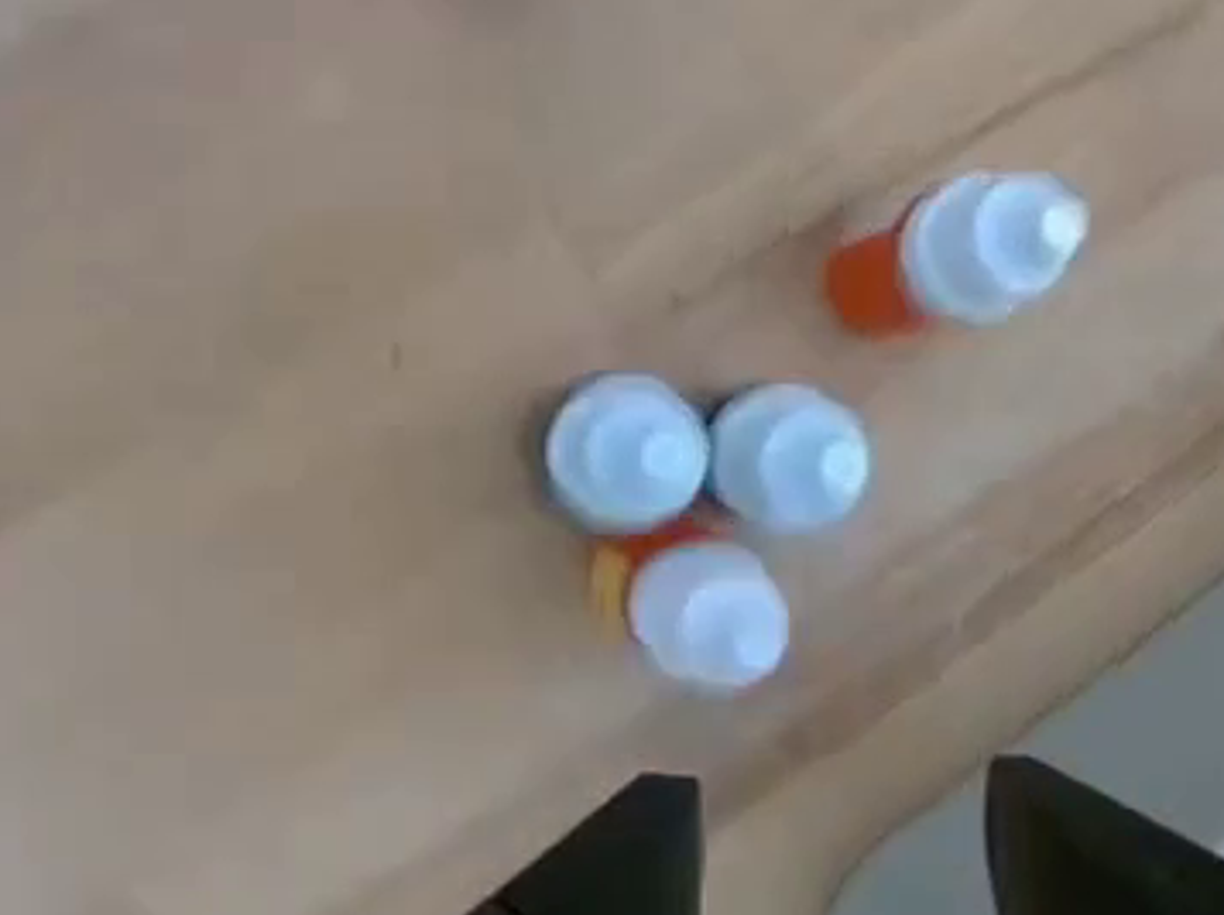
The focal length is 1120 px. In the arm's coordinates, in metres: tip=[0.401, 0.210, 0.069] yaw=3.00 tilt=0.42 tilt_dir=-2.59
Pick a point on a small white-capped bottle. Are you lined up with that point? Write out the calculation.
Small white-capped bottle: at (790, 447)
Where the gripper would land: (668, 688)
Offset right in the image ≈ 0.003 m
Offset up in the image ≈ 0.035 m
Image right, in the arm's axes = (cos(yaw), sin(yaw)) = (cos(3.00), sin(3.00)) = (-0.990, 0.141)
Image up, in the arm's axes = (-sin(yaw), cos(yaw)) = (-0.141, -0.990)
Move = offset right × image right + offset up × image up = 0.003 × (-0.990, 0.141) + 0.035 × (-0.141, -0.990) = (-0.008, -0.034) m
Target = tip + move = (0.401, 0.210) + (-0.008, -0.034) = (0.393, 0.176) m
Length of the move = √((-0.008)² + (-0.034)²) = 0.035 m
Lined up (within 0.02 m)? 0.035 ≥ 0.02, so no
